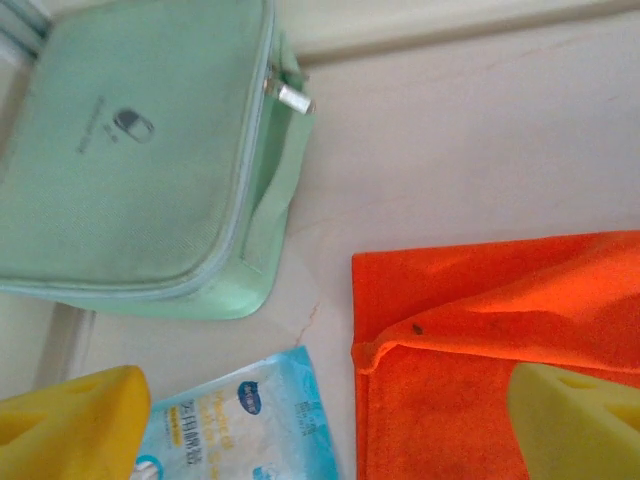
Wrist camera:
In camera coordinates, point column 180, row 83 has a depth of 11.2 in.
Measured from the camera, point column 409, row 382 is 10.0 in away.
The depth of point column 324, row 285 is 11.6 in.
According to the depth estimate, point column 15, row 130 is 12.4 in from the camera.
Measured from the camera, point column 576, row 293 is 9.3 in away.
